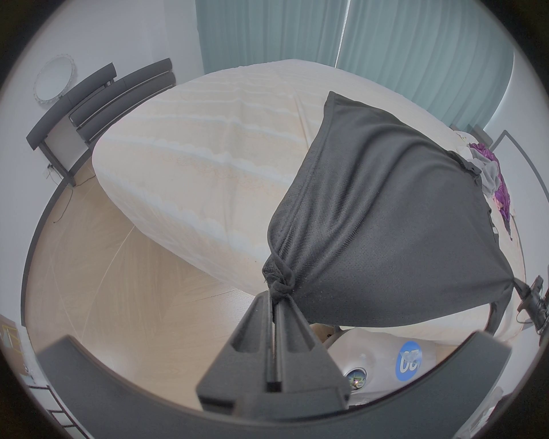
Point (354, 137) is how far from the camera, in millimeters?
176 millimeters.
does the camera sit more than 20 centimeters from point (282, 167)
No.
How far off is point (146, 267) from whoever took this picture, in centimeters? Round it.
47 centimeters.
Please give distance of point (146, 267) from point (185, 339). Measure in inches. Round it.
13 inches.
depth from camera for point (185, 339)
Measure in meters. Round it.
0.38 meters.
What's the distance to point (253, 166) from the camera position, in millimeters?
152 millimeters.
